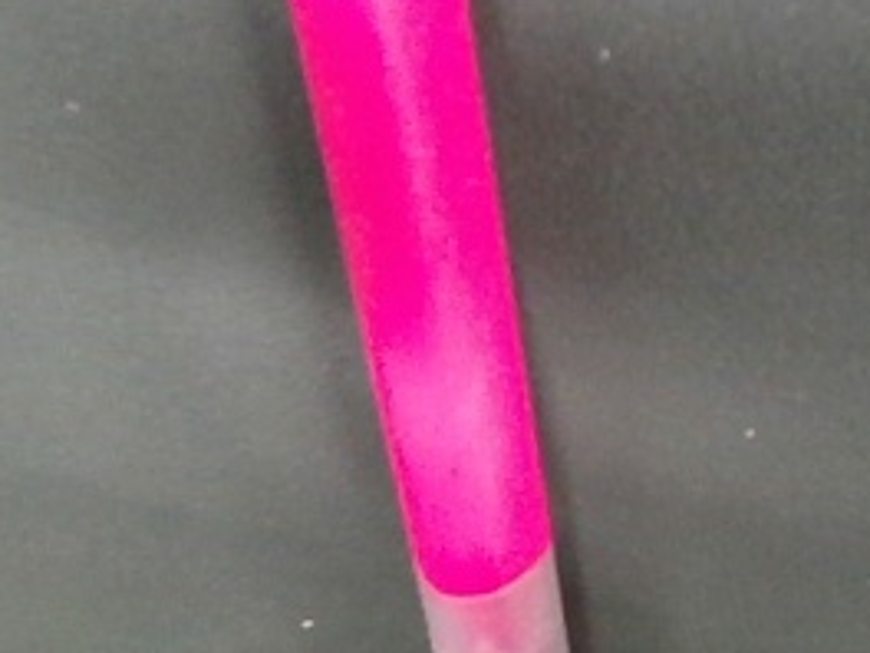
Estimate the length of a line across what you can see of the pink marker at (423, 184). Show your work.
Actual span ≈ 1.4 cm
Edges: (332, 199), (495, 173)
Apparent span = sqrt((495 - 332)^2 + (199 - 173)^2) = 165 px
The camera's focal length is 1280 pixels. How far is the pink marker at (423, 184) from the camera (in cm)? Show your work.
Depth = focal length * actual span / apparent span = 1280 * 1.4 / 165 = 10.9 cm
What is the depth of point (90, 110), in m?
0.123
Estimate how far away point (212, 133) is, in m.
0.123
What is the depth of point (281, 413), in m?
0.137
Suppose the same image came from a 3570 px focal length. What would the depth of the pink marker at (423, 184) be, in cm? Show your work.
Depth = focal length * actual span / apparent span = 3570 * 1.4 / 165 = 30.3 cm
